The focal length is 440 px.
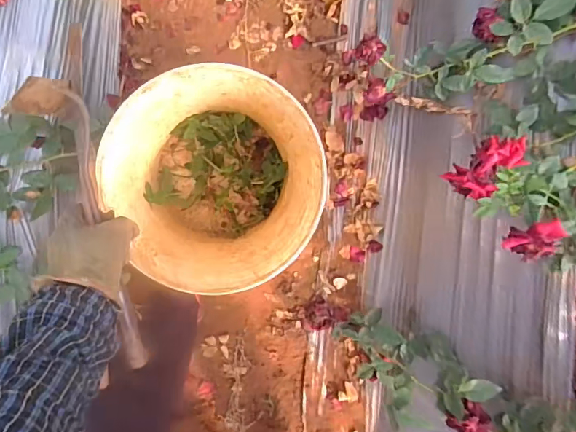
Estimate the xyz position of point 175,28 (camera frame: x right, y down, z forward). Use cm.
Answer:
(-24.0, -39.6, 87.2)

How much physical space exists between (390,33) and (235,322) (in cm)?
66.3

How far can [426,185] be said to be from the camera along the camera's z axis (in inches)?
33.65

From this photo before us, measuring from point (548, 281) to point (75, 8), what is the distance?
36.08 inches

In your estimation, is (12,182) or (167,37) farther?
(167,37)

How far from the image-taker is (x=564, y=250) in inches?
28.32

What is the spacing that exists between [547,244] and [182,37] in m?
0.722

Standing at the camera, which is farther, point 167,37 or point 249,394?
point 249,394

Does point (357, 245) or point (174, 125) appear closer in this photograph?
point (174, 125)

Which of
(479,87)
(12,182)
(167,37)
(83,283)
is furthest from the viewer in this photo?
(167,37)

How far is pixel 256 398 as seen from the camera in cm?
96.4

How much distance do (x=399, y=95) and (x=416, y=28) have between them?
0.465 feet

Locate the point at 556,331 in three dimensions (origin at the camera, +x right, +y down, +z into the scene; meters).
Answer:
(0.382, 0.164, 0.744)

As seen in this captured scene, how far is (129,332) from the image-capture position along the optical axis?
493mm

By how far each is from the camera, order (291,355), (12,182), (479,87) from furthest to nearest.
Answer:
(291,355)
(479,87)
(12,182)

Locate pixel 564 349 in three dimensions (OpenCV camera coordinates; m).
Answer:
(0.392, 0.189, 0.746)

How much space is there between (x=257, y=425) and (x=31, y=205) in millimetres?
647

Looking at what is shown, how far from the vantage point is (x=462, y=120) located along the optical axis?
31.35 inches

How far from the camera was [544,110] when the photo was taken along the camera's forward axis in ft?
2.384

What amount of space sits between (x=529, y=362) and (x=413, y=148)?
15.19 inches

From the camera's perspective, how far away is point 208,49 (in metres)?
0.883

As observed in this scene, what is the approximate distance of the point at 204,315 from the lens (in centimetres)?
91.7

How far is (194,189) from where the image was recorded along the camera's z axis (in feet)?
2.800
